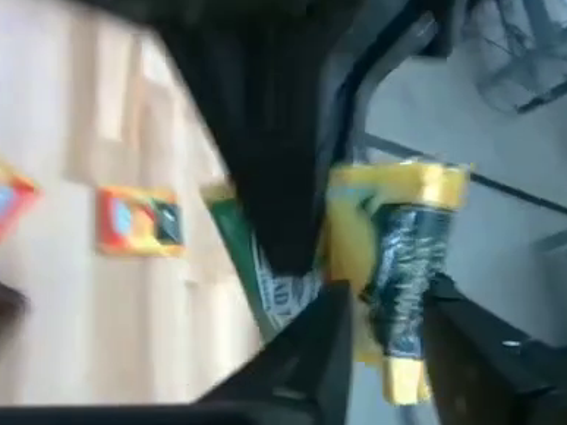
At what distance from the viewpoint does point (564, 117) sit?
410.1 centimetres

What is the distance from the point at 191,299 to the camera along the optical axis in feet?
1.582

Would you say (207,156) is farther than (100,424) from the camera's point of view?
Yes

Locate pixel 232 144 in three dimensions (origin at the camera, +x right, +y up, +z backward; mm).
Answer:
(-13, 17, -126)

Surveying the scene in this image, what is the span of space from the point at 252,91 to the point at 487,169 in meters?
3.013

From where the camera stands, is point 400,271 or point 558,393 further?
point 400,271

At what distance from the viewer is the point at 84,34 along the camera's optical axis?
52.2 cm

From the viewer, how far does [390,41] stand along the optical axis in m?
0.143

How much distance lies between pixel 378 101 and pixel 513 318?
1379mm

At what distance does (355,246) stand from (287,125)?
0.034m

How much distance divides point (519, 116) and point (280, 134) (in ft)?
12.664

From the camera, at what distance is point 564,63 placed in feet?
10.385

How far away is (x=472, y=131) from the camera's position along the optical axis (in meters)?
2.907

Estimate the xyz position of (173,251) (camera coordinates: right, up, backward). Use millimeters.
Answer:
(-106, -38, -489)

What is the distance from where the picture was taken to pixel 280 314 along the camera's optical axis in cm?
13.7

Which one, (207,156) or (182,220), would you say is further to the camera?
(207,156)

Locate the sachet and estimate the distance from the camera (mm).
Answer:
(394,263), 112 mm

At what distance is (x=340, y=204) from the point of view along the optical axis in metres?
0.124
